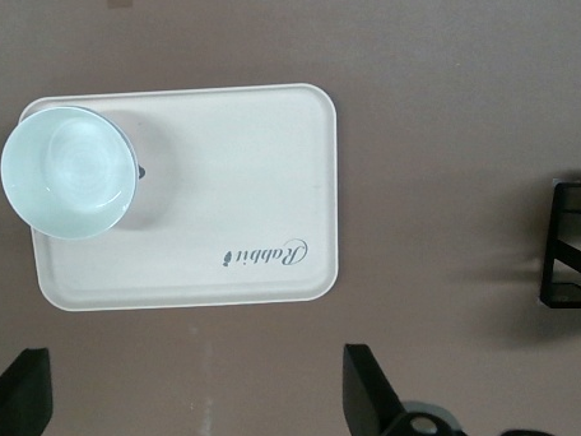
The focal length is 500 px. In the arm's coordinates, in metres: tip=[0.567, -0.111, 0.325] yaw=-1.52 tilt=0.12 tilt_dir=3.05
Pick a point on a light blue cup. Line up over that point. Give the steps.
Light blue cup: at (69, 168)
Spot straight below the gripper: (226, 160)
Error right in the image ≈ -0.151 m
Error up in the image ≈ -0.002 m
Image right, in the arm's axes = (cos(yaw), sin(yaw)) = (cos(-1.52), sin(-1.52)) = (0.051, -0.999)
Image up, in the arm's axes = (-sin(yaw), cos(yaw)) = (0.999, 0.051)
Move = error right × image right + error up × image up = -0.151 × (0.051, -0.999) + (-0.002) × (0.999, 0.051) = (-0.010, 0.151) m
New position = tip + move = (0.567, -0.111) + (-0.010, 0.151) = (0.557, 0.040) m
Length of the move = √((-0.010)² + 0.151²) = 0.151 m
Lined up before the move (within 0.02 m)? 0.151 ≥ 0.02, so no
